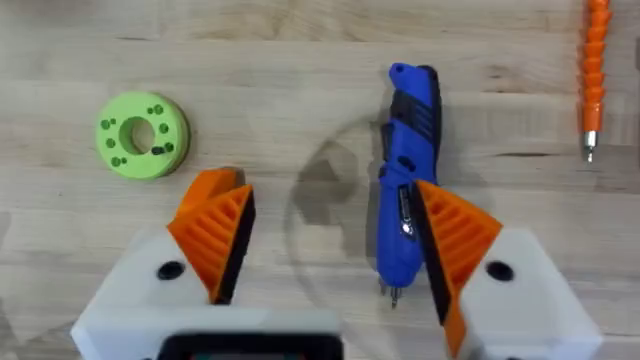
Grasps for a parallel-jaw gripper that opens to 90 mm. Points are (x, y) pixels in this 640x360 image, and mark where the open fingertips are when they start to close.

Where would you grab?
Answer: [[147, 134], [149, 83]]

